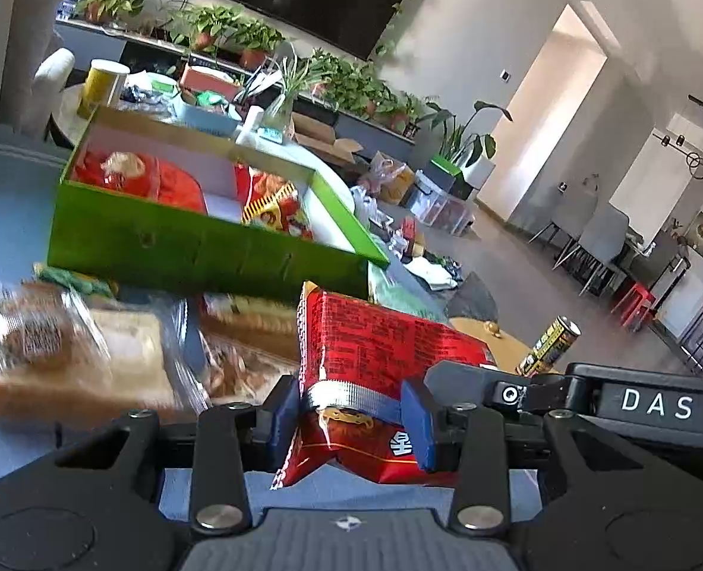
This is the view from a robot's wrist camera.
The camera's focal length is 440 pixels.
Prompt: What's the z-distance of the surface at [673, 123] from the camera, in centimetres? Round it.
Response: roughly 407 cm

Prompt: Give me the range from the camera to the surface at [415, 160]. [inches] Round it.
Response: roughly 120 in

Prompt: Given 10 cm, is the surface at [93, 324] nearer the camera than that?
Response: nope

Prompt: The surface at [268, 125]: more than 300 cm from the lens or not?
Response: nope

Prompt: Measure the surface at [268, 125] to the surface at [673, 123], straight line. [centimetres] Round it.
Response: roughly 525 cm

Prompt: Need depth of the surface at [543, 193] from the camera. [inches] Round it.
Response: roughly 167 in

